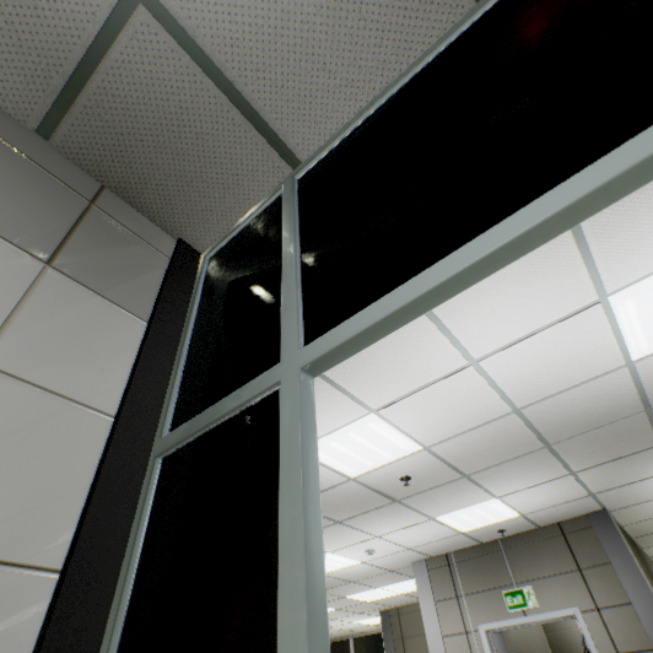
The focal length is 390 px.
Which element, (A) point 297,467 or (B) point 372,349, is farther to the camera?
(B) point 372,349

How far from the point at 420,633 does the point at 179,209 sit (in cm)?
1172

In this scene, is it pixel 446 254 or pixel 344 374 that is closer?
pixel 446 254

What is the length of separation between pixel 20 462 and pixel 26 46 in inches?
63.9

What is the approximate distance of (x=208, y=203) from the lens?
2.12 meters

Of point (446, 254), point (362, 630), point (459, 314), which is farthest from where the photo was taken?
point (362, 630)

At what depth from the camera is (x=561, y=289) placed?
2.73 m

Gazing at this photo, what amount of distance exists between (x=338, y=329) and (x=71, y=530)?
0.98 metres

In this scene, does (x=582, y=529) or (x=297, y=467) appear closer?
(x=297, y=467)

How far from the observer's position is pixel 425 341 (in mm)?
3008

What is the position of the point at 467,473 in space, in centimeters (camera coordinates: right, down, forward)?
(170, 179, 471)

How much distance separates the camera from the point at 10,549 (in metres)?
1.00

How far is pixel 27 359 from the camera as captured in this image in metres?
1.29

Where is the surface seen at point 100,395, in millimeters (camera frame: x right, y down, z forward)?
(-825, 255, 1415)

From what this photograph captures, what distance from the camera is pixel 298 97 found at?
181cm

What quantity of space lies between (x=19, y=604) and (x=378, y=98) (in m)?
2.16

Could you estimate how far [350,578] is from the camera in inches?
311

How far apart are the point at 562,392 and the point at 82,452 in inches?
151

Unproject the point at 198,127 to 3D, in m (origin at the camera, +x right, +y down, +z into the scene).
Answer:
(-0.60, -0.92, 1.86)

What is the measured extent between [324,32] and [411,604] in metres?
12.3

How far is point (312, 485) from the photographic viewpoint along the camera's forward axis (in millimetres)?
890

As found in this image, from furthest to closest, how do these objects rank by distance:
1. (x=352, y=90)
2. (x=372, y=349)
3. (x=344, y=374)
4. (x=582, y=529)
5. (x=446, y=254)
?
(x=582, y=529)
(x=344, y=374)
(x=372, y=349)
(x=352, y=90)
(x=446, y=254)

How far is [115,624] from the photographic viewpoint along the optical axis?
40.8 inches
